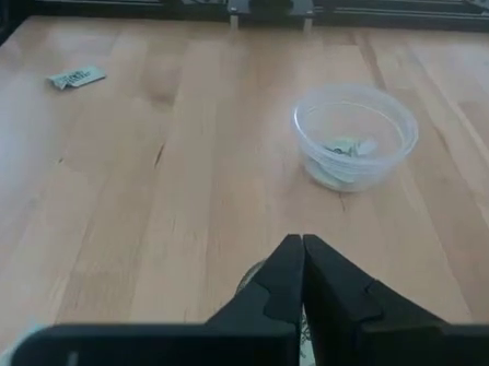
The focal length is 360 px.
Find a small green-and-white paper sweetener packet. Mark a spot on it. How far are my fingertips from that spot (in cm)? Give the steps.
Where the fingertips would meet: at (305, 255), depth ≈ 10.9 cm
Small green-and-white paper sweetener packet: at (72, 78), depth ≈ 40.7 cm
Ahead = object depth − fingertip depth = 40.7 − 10.9 = 29.8 cm
Right of the fingertips ≈ -23.9 cm
Down from the fingertips ≈ -15.3 cm
Straight-line distance = √(ahead² + right² + down²) = √(29.8² + (-23.9)² + (-15.3)²) = 41.2 cm
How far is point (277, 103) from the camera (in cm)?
40.0
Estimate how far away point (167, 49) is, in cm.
46.4
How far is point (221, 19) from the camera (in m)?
0.523
